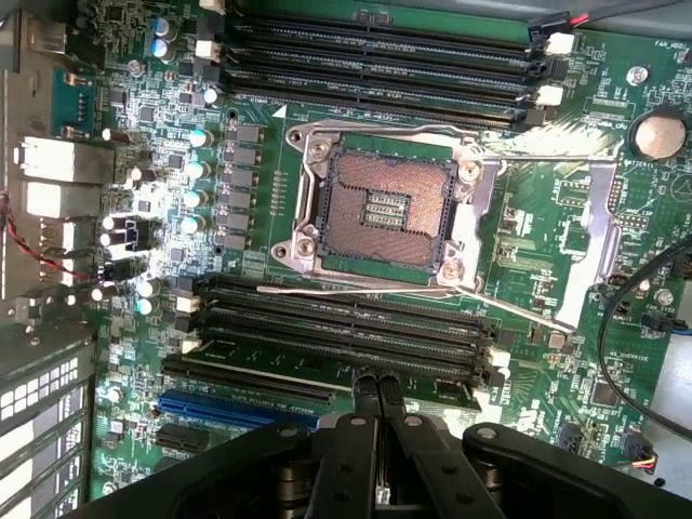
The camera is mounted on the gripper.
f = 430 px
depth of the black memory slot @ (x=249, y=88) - 20 centimeters
